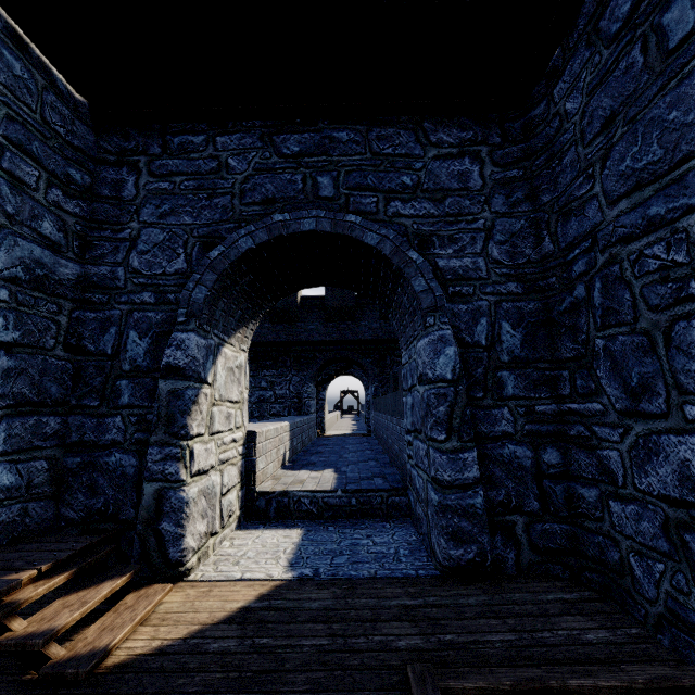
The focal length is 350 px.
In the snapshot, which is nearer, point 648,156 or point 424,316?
point 648,156

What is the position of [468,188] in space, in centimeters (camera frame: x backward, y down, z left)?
(-464, -213, -162)

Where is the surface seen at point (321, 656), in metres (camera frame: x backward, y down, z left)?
(-2.65, 2.36, 0.19)

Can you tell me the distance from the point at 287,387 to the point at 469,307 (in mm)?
12725

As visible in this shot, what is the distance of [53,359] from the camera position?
403cm

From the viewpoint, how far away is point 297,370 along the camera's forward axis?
639 inches

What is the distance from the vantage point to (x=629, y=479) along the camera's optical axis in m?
3.19

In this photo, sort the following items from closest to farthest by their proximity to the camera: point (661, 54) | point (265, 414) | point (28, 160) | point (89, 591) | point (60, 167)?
point (661, 54)
point (89, 591)
point (28, 160)
point (60, 167)
point (265, 414)

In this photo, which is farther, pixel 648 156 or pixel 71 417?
pixel 71 417

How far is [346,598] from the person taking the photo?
343cm

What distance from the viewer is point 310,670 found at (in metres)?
2.51

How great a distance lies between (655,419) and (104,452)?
222 inches

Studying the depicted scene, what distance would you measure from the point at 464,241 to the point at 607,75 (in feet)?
6.46

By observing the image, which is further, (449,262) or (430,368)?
(449,262)

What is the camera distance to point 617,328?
3.29 meters

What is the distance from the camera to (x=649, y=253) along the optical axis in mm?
2912

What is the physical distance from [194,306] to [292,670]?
146 inches

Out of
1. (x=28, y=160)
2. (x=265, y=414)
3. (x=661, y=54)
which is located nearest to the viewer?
(x=661, y=54)

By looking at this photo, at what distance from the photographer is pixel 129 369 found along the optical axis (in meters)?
4.31

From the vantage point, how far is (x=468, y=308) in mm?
4371

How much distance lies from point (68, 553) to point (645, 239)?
19.0ft

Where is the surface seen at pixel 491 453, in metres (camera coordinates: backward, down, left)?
(-4.09, 1.24, -1.69)

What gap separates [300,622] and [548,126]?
6.07 metres
